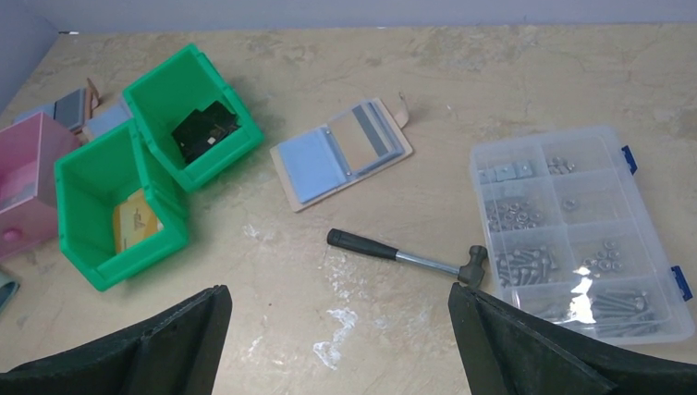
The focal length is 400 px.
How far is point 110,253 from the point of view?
50.4 centimetres

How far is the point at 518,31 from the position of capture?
531 mm

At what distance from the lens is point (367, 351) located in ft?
1.268

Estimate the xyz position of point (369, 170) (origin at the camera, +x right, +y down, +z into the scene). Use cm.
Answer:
(2.5, -3.2, 47.9)

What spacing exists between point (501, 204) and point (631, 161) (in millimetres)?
121

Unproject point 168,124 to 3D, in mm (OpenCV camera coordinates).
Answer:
(-267, -108, 593)

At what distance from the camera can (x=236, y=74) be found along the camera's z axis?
62.9 centimetres

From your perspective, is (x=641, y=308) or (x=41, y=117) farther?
(x=41, y=117)

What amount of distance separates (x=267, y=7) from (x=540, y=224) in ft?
1.700

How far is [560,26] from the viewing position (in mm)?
517

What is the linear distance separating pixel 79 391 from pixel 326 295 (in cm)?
36.8

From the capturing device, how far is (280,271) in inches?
17.71

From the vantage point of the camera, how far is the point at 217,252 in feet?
1.583

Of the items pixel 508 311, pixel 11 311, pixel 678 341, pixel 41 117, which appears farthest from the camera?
pixel 41 117

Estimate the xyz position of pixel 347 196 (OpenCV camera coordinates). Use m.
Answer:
(-0.002, -0.001, 0.474)

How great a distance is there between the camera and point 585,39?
0.498 meters

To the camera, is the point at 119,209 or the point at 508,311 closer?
the point at 508,311

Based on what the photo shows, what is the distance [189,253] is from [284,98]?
0.251 m

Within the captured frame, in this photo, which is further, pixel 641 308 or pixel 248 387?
pixel 248 387

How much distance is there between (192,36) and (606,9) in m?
0.632

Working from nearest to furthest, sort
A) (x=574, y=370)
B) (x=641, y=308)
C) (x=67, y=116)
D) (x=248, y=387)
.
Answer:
(x=574, y=370) < (x=641, y=308) < (x=248, y=387) < (x=67, y=116)

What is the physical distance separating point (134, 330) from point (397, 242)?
0.353 m

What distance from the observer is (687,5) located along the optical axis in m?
0.459
